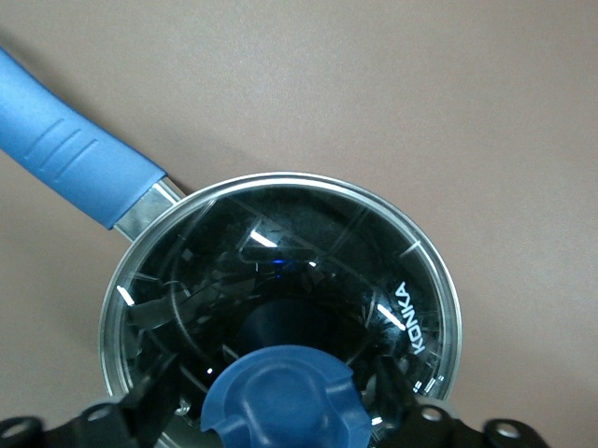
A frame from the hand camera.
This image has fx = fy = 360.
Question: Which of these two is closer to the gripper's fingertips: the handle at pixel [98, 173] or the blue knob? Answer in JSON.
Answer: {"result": "blue knob"}

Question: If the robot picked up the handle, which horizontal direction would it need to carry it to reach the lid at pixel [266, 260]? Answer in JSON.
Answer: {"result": "right"}

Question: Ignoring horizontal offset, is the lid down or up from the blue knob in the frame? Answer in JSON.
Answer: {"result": "up"}

